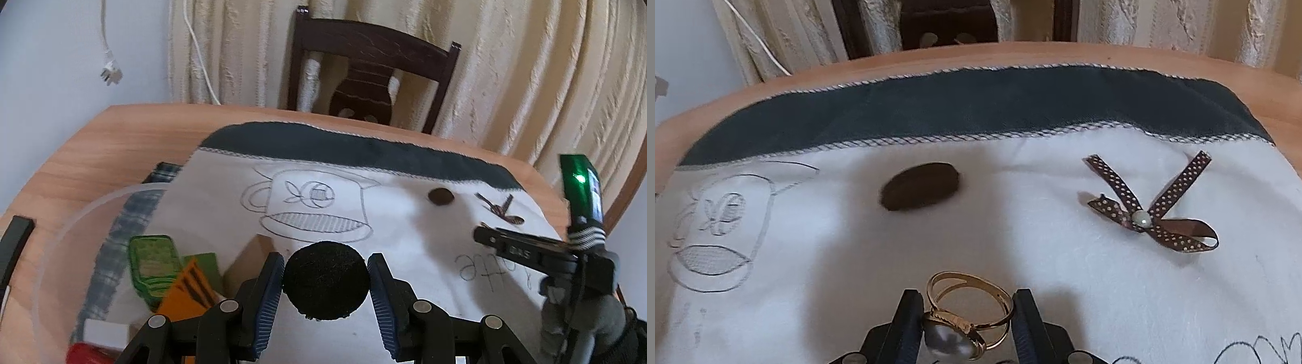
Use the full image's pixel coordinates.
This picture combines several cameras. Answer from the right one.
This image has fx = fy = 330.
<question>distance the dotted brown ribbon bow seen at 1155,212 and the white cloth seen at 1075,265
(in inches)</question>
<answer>2 in</answer>
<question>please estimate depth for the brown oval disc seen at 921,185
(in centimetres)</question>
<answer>18 cm</answer>
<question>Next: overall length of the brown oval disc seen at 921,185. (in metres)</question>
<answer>0.05 m</answer>
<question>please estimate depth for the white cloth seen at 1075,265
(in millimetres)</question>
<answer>145 mm</answer>
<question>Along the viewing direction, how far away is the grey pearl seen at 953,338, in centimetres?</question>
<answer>10 cm</answer>
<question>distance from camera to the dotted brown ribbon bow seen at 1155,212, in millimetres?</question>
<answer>158 mm</answer>
